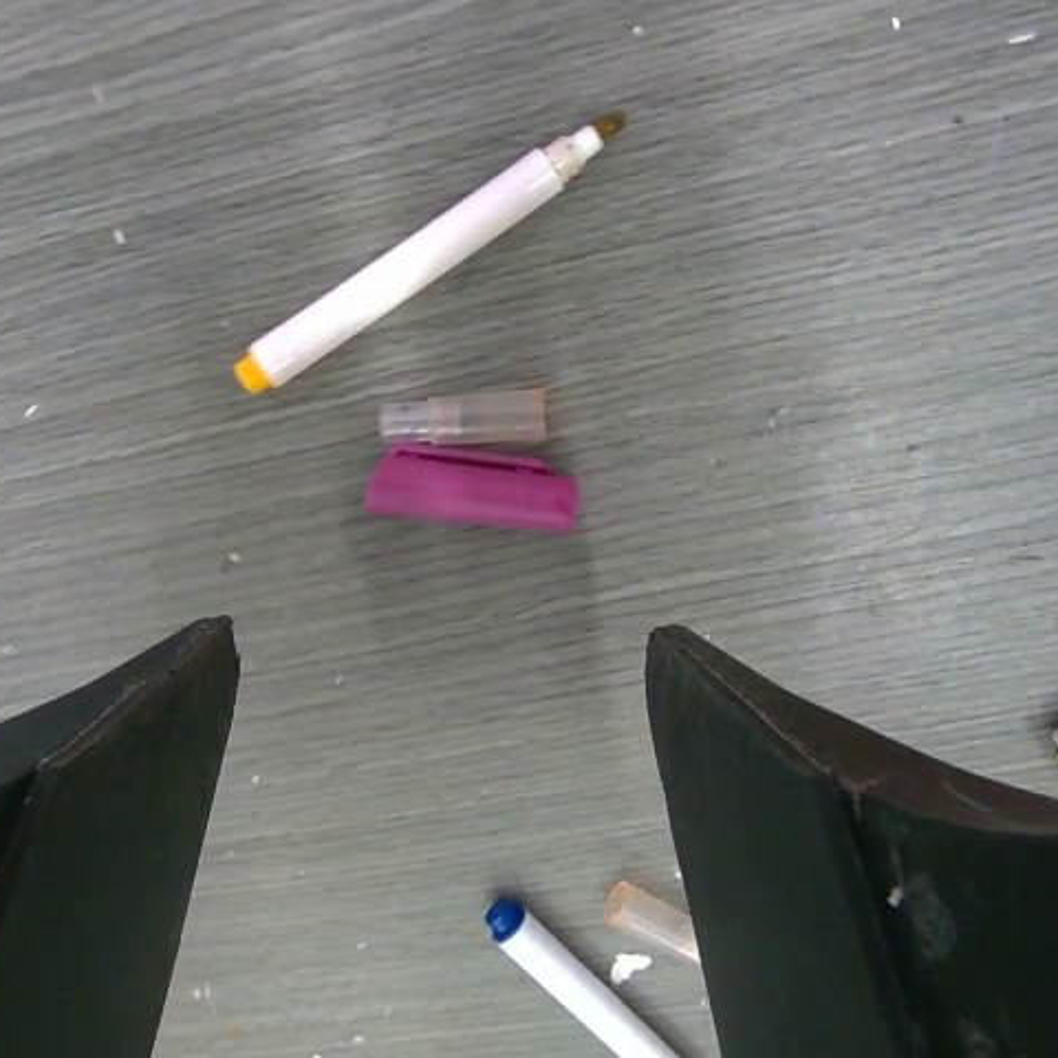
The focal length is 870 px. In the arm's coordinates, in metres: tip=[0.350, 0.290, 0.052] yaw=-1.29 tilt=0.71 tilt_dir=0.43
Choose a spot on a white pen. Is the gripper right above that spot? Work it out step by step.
White pen: at (543, 170)
Going straight down, the gripper lands at: (463, 593)
Offset right in the image: about 0.016 m
Offset up in the image: about 0.083 m
Image right, in the arm's axes = (cos(yaw), sin(yaw)) = (cos(-1.29), sin(-1.29)) = (0.277, -0.961)
Image up, in the arm's axes = (-sin(yaw), cos(yaw)) = (0.961, 0.277)
Move = offset right * image right + offset up * image up = 0.016 * (0.277, -0.961) + 0.083 * (0.961, 0.277) = (0.084, 0.008) m
Target = tip + move = (0.350, 0.290) + (0.084, 0.008) = (0.434, 0.298) m
Length of the move = sqrt(0.084^2 + 0.008^2) = 0.084 m
Lined up (within 0.02 m)? 0.084 >= 0.02, so no
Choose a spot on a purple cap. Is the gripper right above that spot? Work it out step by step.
Purple cap: at (435, 483)
Going straight down, the gripper lands at: (463, 593)
Offset right in the image: about -0.004 m
Offset up in the image: about 0.025 m
Image right, in the arm's axes = (cos(yaw), sin(yaw)) = (cos(-1.29), sin(-1.29)) = (0.277, -0.961)
Image up, in the arm's axes = (-sin(yaw), cos(yaw)) = (0.961, 0.277)
Move = offset right * image right + offset up * image up = -0.004 * (0.277, -0.961) + 0.025 * (0.961, 0.277) = (0.023, 0.011) m
Target = tip + move = (0.350, 0.290) + (0.023, 0.011) = (0.373, 0.301) m
Length of the move = sqrt(0.023^2 + 0.011^2) = 0.025 m
Lined up (within 0.02 m)? 0.025 >= 0.02, so no
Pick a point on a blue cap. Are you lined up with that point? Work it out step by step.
Blue cap: at (503, 915)
Going straight down, the gripper lands at: (463, 593)
Offset right in the image: about 0.009 m
Offset up in the image: about -0.074 m
Image right, in the arm's axes = (cos(yaw), sin(yaw)) = (cos(-1.29), sin(-1.29)) = (0.277, -0.961)
Image up, in the arm's axes = (-sin(yaw), cos(yaw)) = (0.961, 0.277)
Move = offset right * image right + offset up * image up = 0.009 * (0.277, -0.961) + (-0.074) * (0.961, 0.277) = (-0.069, -0.029) m
Target = tip + move = (0.350, 0.290) + (-0.069, -0.029) = (0.281, 0.261) m
Length of the move = sqrt((-0.069)^2 + (-0.029)^2) = 0.075 m
Lined up (within 0.02 m)? 0.075 >= 0.02, so no
